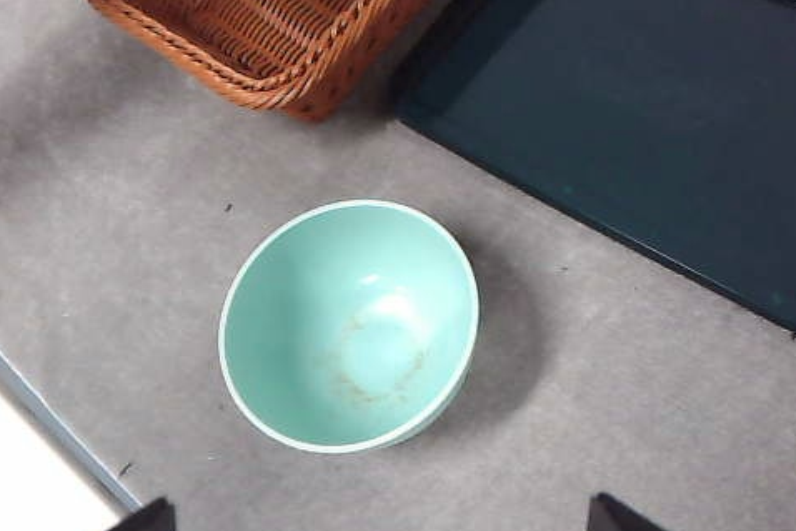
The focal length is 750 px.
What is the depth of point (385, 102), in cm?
43.7
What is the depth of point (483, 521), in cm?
33.9
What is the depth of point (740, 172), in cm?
35.9
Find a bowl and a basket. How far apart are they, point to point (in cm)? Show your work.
Bowl: at (348, 323), depth ≈ 38.9 cm
Basket: at (277, 12), depth ≈ 47.6 cm
Gap across the image ≈ 20.5 cm
Depth gap = 47.6 - 38.9 = 8.7 cm
Total distance = √(gap across the image² + depth gap²) = √(20.5² + 8.7²) = 22.3 cm
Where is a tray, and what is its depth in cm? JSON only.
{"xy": [668, 110], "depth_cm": 38.1}
